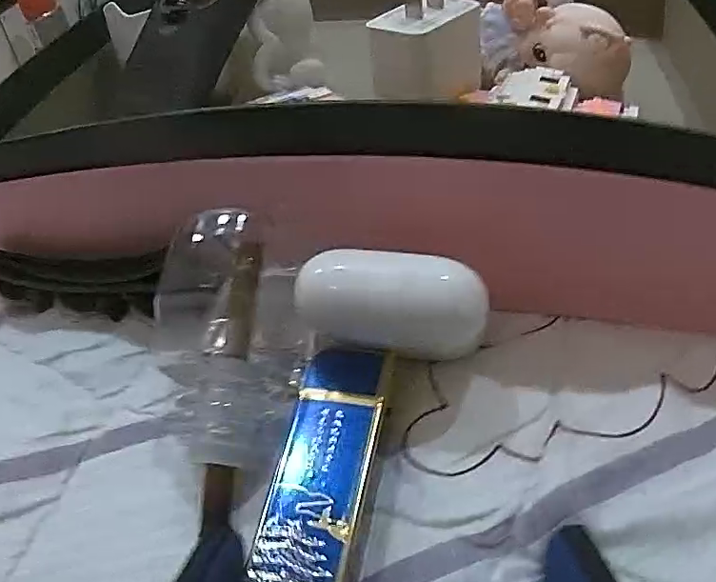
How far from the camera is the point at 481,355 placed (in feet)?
0.467

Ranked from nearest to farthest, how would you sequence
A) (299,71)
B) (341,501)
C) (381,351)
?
(341,501), (381,351), (299,71)

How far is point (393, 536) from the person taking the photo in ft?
0.371

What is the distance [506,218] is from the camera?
0.430ft

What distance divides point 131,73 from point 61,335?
94mm

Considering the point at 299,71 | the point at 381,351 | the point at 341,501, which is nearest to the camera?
the point at 341,501

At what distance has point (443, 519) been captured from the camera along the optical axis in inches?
4.50

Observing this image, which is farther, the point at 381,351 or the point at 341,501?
the point at 381,351

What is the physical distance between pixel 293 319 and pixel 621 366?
0.080 meters

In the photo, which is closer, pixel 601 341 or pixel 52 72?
pixel 601 341

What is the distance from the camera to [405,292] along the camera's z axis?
12.0 cm

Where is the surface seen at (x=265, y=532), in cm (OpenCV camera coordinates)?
(-1.8, 4.6, 10.5)

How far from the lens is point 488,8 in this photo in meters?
0.216

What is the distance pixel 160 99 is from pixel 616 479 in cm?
17.5

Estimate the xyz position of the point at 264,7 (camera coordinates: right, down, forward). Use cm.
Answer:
(-3.5, -10.5, 19.7)

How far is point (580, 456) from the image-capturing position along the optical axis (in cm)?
11.9

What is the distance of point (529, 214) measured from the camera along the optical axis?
12.9cm

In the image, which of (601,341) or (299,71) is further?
(299,71)

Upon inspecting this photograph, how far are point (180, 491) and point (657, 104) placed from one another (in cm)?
23.1

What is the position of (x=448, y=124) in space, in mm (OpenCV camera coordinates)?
(19, -36, 120)

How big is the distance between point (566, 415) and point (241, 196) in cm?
9.4

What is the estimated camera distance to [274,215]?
146 millimetres

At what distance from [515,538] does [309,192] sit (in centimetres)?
9.0
